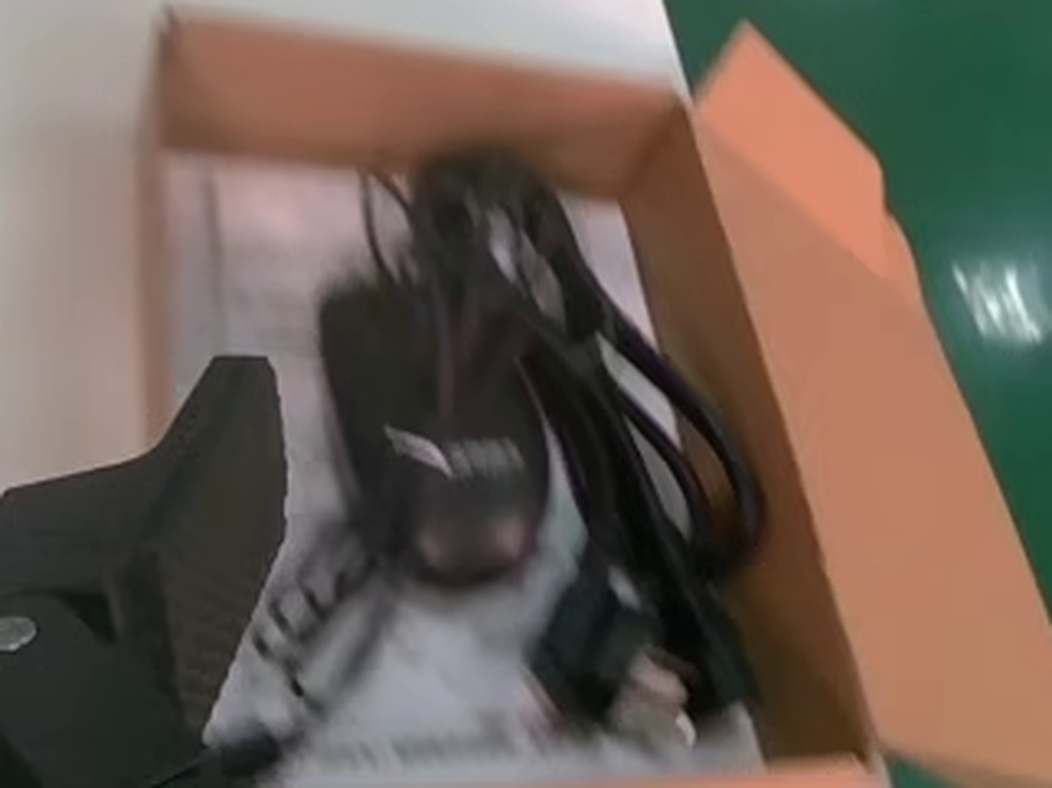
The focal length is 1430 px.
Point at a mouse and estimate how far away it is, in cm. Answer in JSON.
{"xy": [436, 433], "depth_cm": 40.9}
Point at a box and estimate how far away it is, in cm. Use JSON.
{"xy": [926, 694], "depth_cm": 45.1}
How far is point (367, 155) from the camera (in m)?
0.478
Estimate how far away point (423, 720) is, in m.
0.382
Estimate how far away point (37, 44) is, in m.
0.460
